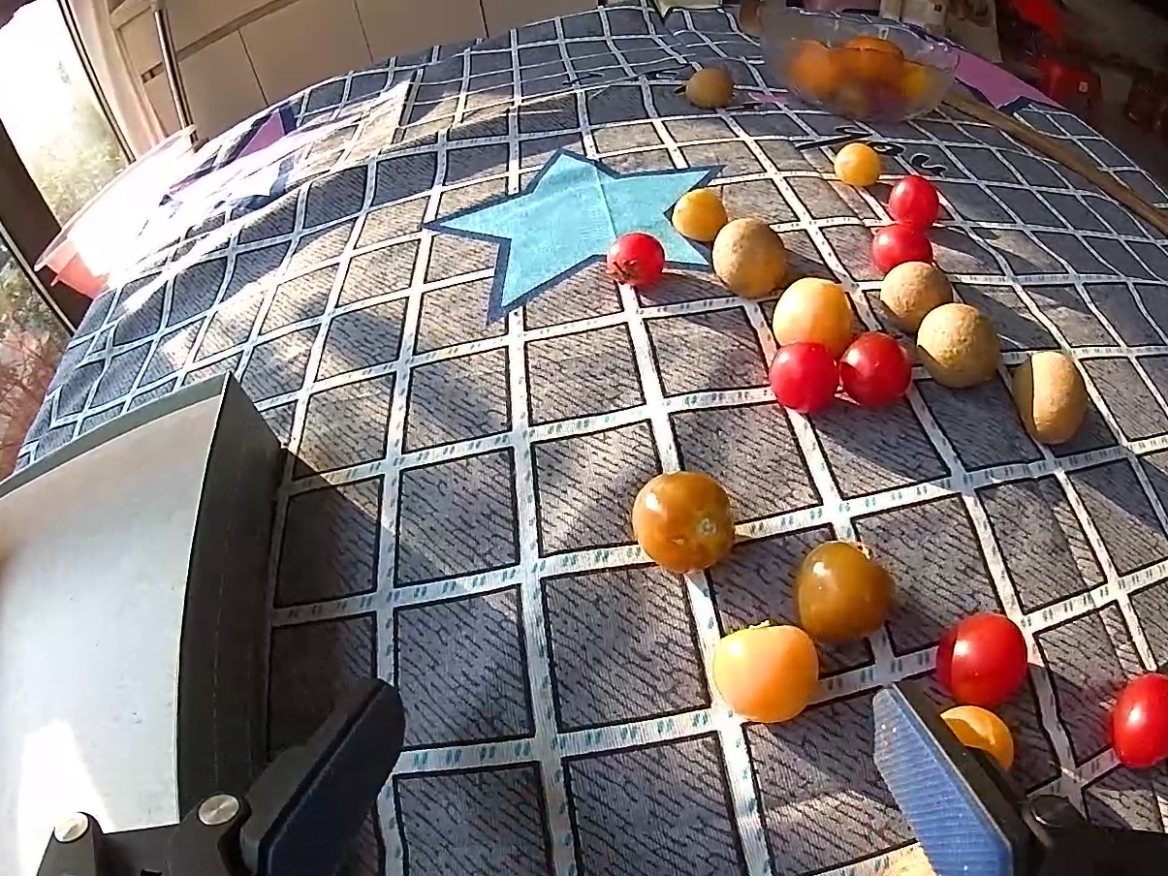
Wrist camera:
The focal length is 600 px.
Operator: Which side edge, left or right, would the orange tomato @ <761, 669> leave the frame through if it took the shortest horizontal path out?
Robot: Right
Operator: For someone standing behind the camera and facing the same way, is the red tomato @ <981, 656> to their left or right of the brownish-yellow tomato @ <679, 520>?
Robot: Right
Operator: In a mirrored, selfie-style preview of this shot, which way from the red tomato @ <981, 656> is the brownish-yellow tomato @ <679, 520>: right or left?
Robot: Right
